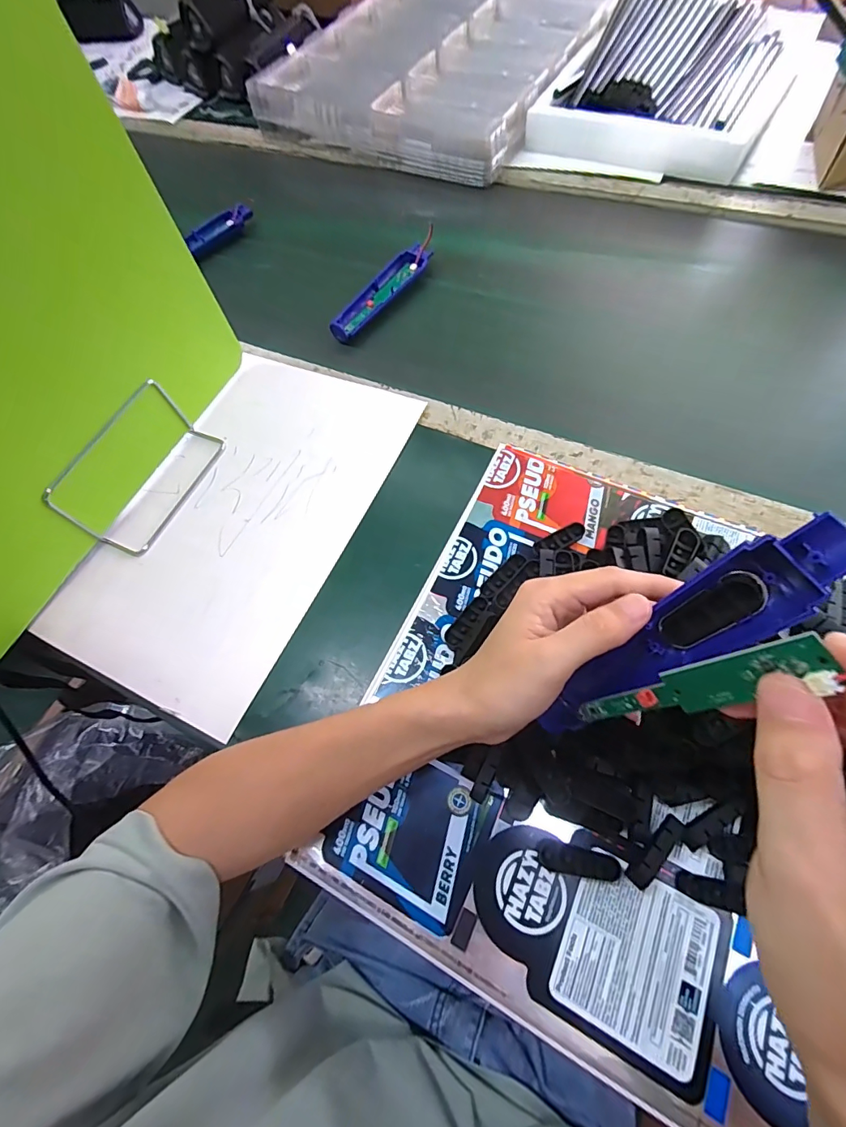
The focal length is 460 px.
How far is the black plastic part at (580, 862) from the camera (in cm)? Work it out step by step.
Edge pixels: (537, 852), (622, 871)
True span ~ 5.5 cm
Span in the image = sqrt((622 - 537)**2 + (871 - 852)**2) = 87 px
Depth = focal length * true span / span in the image = 460 * 5.5 / 87 = 29.1 cm
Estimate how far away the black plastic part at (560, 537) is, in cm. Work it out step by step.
Edge pixels: (539, 548), (584, 527)
True span ~ 4.2 cm
Span in the image = sqrt((584 - 539)**2 + (548 - 527)**2) = 50 px
Depth = focal length * true span / span in the image = 460 * 4.2 / 50 = 38.6 cm
